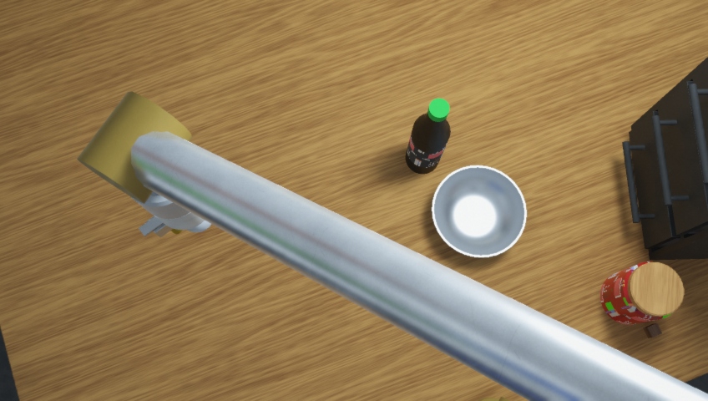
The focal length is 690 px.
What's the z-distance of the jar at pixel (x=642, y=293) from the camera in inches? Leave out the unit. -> 40.9
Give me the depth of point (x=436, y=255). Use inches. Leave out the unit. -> 46.4
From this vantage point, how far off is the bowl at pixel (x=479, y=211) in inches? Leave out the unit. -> 47.0
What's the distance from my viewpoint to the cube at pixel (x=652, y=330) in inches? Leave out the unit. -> 44.6
